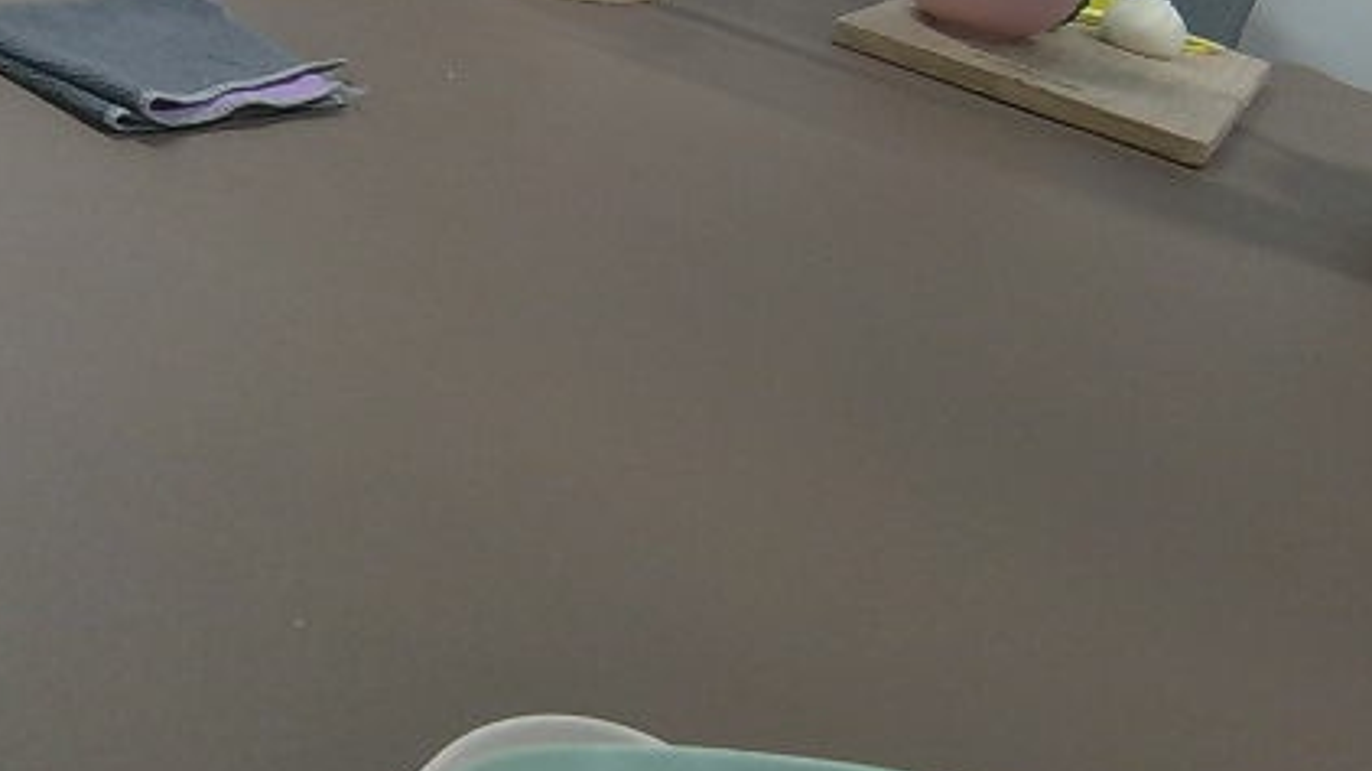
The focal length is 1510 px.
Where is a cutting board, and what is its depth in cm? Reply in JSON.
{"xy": [1178, 108], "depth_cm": 93.1}
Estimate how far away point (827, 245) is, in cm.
63.1
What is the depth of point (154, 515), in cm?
36.3
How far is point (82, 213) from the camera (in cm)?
50.2
